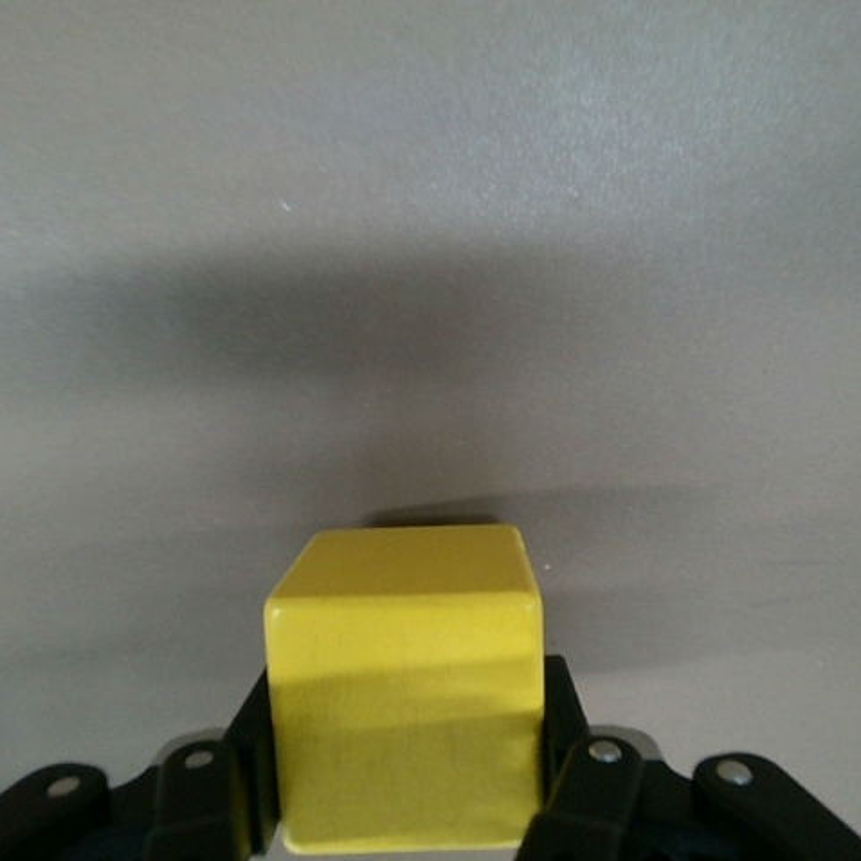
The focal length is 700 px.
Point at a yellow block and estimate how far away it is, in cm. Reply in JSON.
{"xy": [406, 631], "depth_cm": 12.1}
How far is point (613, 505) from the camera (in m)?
0.175
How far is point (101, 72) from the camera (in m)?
0.149
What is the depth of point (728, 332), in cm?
16.3
